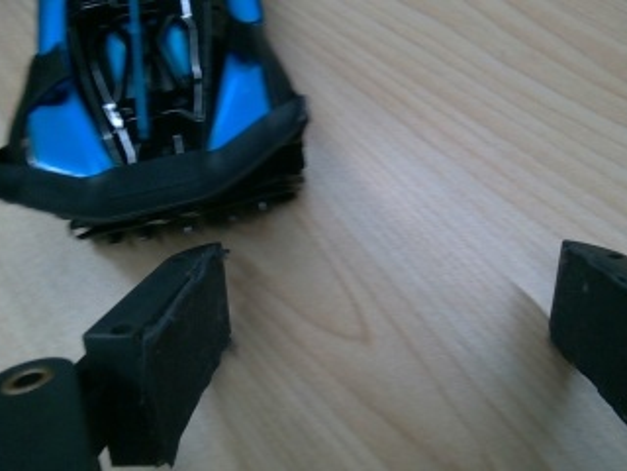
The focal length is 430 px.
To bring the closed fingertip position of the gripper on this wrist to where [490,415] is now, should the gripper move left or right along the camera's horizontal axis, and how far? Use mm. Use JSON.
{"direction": "right", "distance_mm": 21}

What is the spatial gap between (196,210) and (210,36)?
0.047 m

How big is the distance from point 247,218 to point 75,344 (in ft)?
0.169

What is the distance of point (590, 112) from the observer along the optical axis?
0.129m

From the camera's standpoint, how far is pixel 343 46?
0.495 ft

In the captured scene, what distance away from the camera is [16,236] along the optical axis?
0.122 metres

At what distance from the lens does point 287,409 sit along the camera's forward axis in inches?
3.83

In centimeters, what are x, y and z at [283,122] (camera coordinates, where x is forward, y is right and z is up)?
(9.6, -0.7, 2.5)

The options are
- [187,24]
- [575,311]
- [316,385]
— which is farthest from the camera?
[187,24]

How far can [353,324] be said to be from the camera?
4.14 inches

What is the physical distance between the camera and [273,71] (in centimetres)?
10.8

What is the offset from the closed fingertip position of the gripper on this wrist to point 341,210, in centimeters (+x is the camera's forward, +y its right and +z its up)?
(0.9, -1.1, 1.3)

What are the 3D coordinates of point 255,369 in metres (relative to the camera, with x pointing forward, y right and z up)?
(0.102, -0.013, -0.032)

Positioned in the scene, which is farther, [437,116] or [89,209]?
[437,116]

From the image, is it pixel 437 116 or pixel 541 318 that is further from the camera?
pixel 437 116

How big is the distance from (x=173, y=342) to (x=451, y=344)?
6.5 cm

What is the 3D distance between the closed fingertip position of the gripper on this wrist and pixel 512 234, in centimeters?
3.6

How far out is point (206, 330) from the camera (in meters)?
0.081

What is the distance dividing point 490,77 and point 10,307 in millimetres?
155

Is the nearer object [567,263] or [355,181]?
[567,263]

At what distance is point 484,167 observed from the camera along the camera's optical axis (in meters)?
0.123

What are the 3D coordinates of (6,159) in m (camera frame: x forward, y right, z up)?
(0.103, -0.070, 0.017)

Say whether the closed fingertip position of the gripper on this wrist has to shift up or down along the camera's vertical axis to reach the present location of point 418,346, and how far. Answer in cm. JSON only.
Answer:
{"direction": "down", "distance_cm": 2.0}

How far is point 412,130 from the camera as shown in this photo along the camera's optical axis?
0.131 meters

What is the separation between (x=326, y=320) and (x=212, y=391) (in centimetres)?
3.1

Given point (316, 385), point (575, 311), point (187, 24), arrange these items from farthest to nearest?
point (187, 24) > point (316, 385) > point (575, 311)
